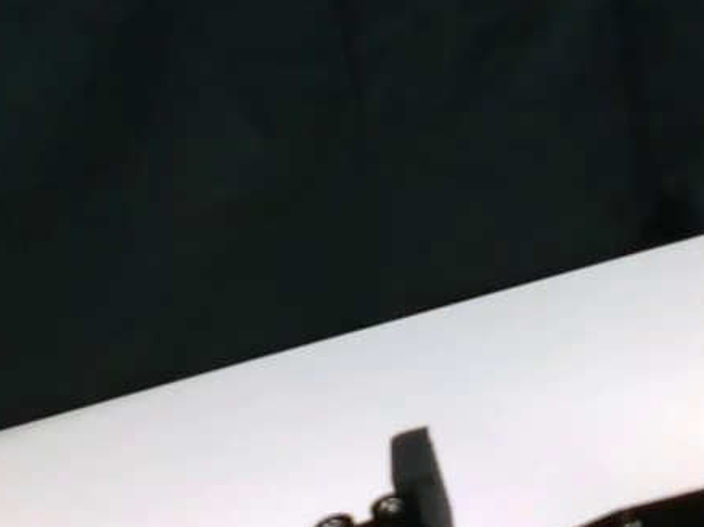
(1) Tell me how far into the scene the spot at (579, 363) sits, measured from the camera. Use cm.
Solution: Close to 49.0 cm.
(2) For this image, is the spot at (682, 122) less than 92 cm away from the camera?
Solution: Yes
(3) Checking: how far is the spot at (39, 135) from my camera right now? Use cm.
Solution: That's 53.4 cm.
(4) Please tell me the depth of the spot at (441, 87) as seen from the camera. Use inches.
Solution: Approximately 21.4 in.
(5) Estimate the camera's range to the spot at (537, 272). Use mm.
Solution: It's 604 mm away.
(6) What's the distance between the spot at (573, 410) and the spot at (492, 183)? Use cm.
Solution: Looks like 17.1 cm.
